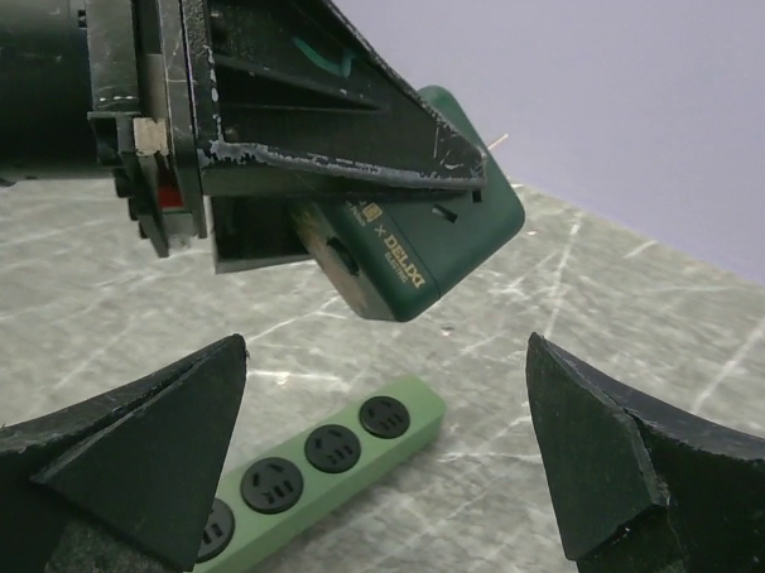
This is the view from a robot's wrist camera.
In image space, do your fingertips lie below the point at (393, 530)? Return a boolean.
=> False
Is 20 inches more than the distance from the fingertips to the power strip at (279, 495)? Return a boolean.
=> True
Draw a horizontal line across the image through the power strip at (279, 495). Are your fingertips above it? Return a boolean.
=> True
